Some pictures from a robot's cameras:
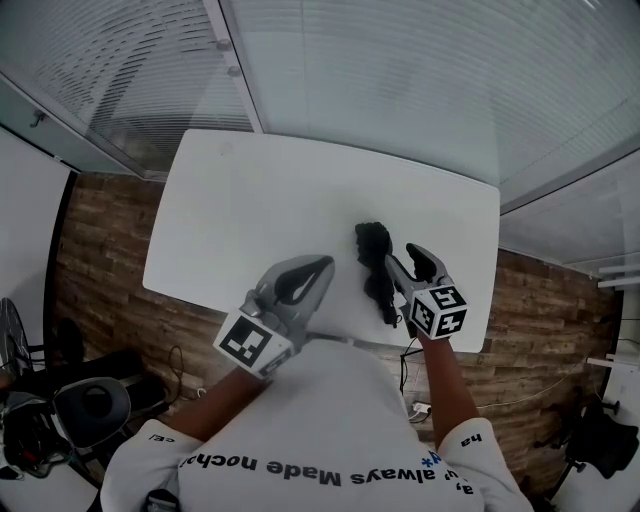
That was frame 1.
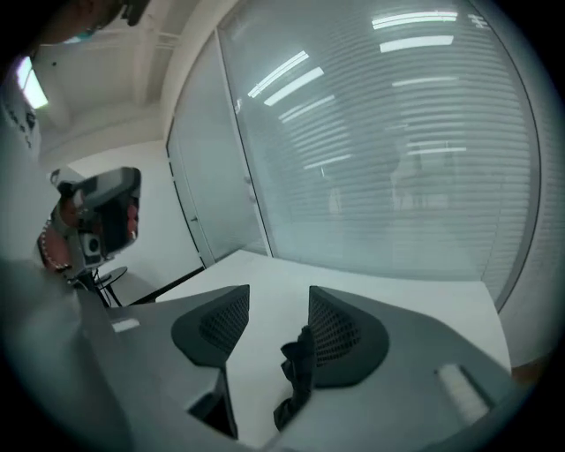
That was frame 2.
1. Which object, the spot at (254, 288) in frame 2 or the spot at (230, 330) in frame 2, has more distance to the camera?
the spot at (254, 288) in frame 2
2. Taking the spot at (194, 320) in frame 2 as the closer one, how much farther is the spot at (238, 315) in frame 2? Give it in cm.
approximately 3.4 cm
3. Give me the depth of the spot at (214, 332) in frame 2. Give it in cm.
approximately 5.5 cm
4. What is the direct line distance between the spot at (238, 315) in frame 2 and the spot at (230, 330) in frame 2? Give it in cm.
approximately 1.2 cm
